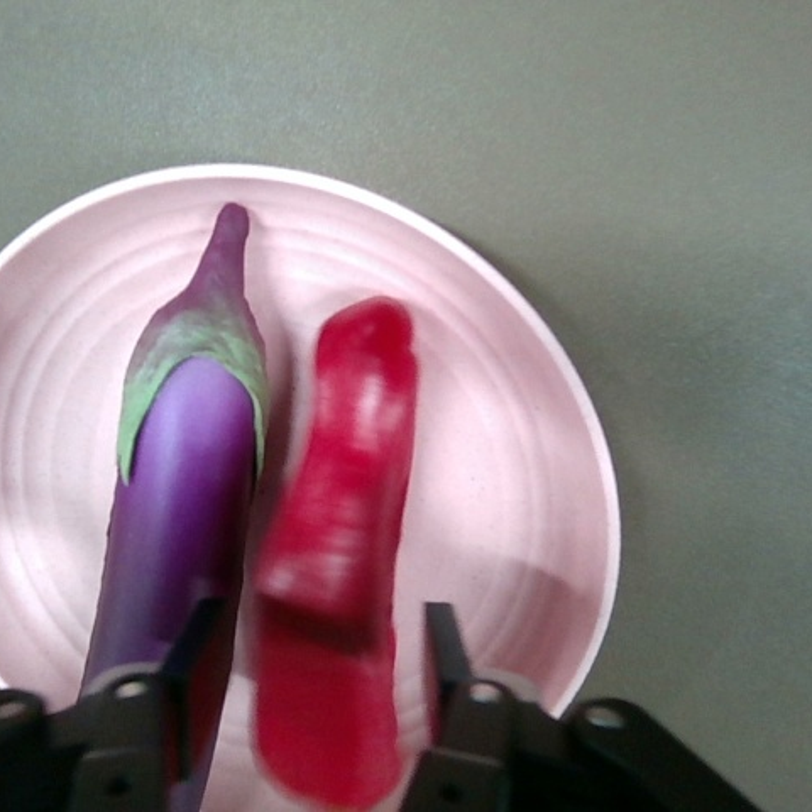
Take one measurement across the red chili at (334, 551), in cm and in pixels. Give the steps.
Real size ≈ 3.6 cm
Opposite edges: (259, 548), (396, 554)
Apparent size = sqrt((396 - 259)^2 + (554 - 548)^2) = 137 px
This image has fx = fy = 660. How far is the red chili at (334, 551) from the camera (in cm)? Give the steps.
Depth = focal length * real size / apparent size = 660 * 3.6 / 137 = 17.3 cm
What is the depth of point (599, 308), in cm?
17.5
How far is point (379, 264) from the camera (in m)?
0.168
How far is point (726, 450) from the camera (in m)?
0.181
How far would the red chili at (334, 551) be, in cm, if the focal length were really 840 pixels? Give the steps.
Depth = focal length * real size / apparent size = 840 * 3.6 / 137 = 22.1 cm
